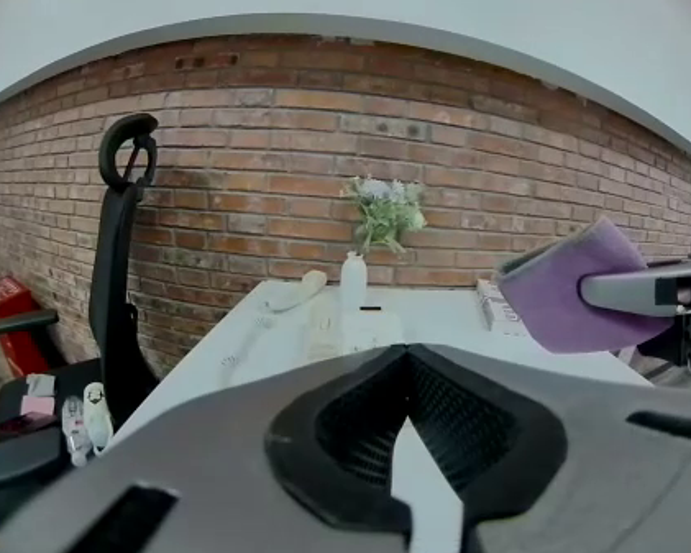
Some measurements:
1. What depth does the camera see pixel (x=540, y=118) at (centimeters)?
50.4 centimeters.
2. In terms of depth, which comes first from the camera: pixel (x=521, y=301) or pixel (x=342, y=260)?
pixel (x=521, y=301)
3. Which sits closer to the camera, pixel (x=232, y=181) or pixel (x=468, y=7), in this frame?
Pixel (x=468, y=7) is nearer the lens.
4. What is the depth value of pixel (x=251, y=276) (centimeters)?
Maybe 73.6 centimeters.
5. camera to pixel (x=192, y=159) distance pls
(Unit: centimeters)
The camera is 63.6 centimeters from pixel (x=192, y=159).
